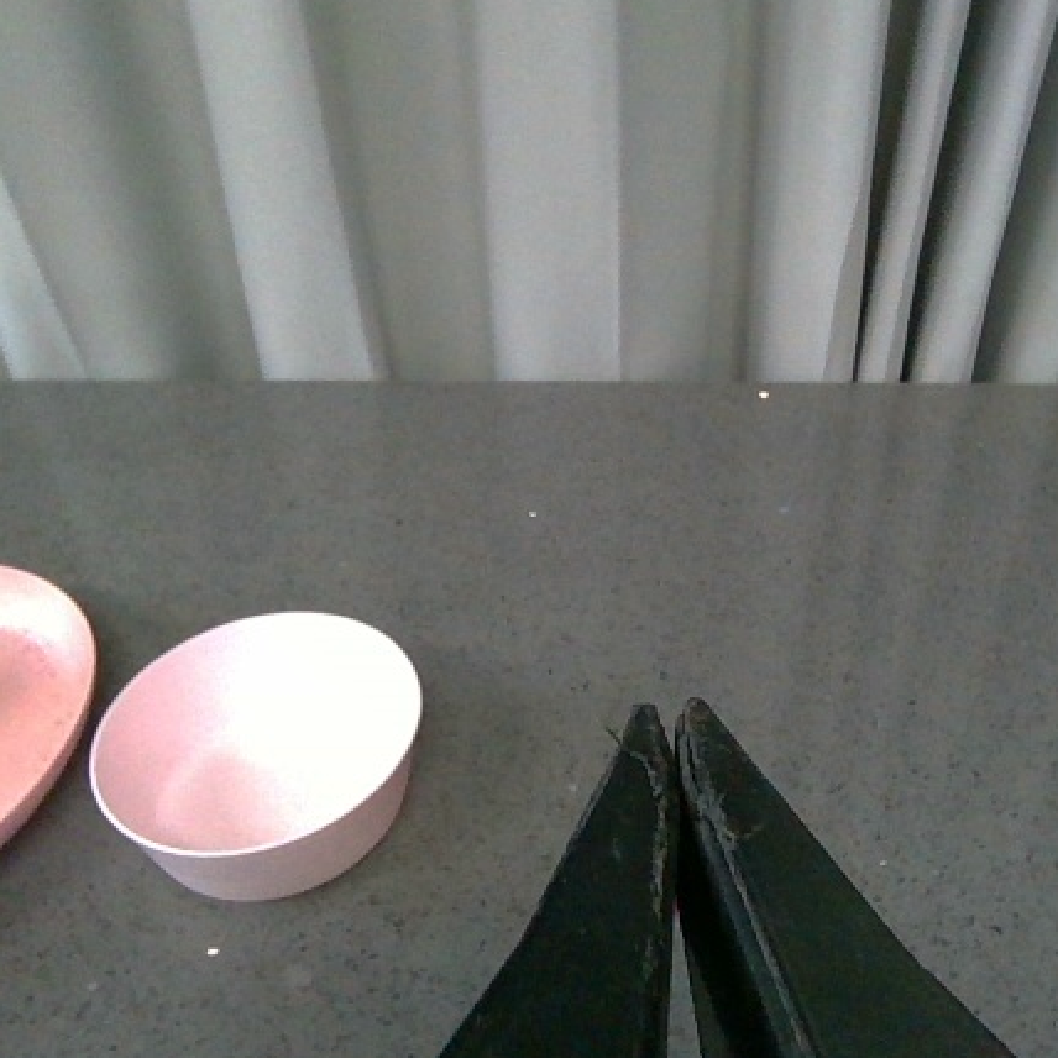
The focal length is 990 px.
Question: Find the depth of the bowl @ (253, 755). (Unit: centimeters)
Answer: 40.6 cm or so.

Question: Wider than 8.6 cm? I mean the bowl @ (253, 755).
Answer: yes

